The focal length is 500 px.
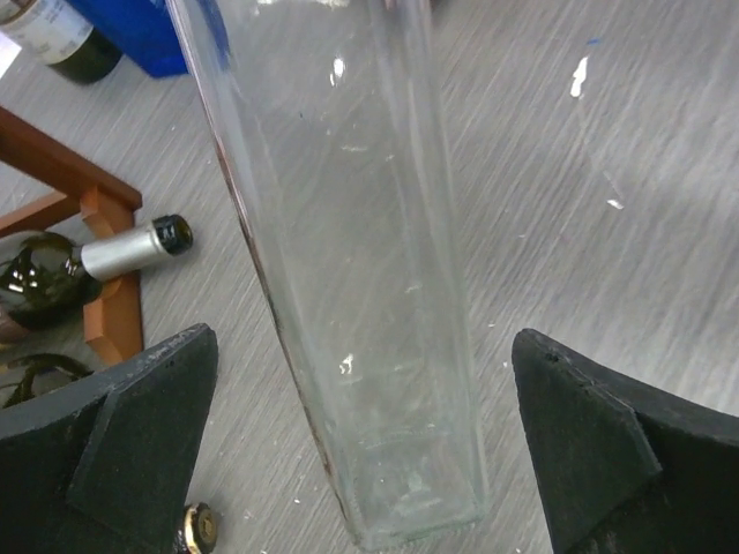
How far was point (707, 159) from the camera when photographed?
27.3 centimetres

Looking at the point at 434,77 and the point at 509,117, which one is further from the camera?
the point at 434,77

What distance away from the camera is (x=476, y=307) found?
290mm

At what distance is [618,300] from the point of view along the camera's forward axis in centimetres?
26.6

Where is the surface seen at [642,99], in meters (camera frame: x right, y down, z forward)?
(0.163, -0.106, 0.296)

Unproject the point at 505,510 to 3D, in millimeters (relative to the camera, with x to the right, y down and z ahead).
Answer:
(70, 120, 253)

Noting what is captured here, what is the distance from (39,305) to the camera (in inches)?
13.25

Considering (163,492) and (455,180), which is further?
(455,180)

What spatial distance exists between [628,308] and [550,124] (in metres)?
0.12

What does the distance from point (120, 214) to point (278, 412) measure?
0.668 feet

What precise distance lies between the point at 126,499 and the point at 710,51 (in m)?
0.36

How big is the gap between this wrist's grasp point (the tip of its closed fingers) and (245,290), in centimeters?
21.4

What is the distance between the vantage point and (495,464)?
26.1 cm

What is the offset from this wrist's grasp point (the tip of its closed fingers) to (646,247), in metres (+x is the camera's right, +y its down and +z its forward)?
(0.153, -0.035, 0.120)

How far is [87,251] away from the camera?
1.116 ft

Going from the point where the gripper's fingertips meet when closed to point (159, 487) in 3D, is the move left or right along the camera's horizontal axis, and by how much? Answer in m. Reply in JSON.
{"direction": "left", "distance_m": 0.044}

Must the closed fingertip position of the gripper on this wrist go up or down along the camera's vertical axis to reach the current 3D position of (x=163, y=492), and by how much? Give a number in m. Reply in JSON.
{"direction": "down", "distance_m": 0.029}

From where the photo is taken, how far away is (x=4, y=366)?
313mm

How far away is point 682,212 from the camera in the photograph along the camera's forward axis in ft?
0.88

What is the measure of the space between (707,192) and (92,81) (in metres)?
0.51

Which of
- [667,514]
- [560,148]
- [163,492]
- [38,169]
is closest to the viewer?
[667,514]

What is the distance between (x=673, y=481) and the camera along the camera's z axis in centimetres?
6.9

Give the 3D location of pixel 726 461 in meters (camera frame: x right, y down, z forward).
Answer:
(0.043, 0.022, 0.059)

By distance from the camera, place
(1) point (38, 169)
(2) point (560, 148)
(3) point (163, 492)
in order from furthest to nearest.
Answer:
(1) point (38, 169)
(2) point (560, 148)
(3) point (163, 492)

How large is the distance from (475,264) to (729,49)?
0.634 feet

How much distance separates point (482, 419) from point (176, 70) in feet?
1.25

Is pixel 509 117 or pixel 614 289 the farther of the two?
pixel 509 117
